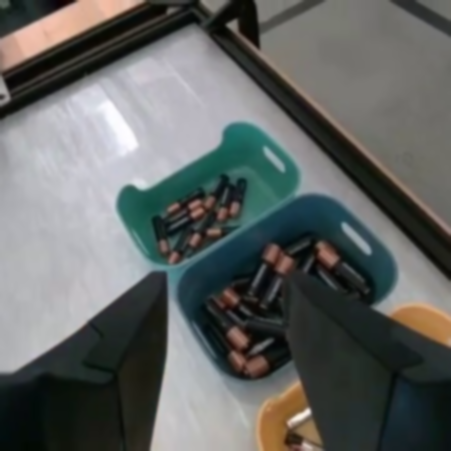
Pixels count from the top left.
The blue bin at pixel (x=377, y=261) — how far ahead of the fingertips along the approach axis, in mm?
186
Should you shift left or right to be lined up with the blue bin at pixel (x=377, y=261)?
right
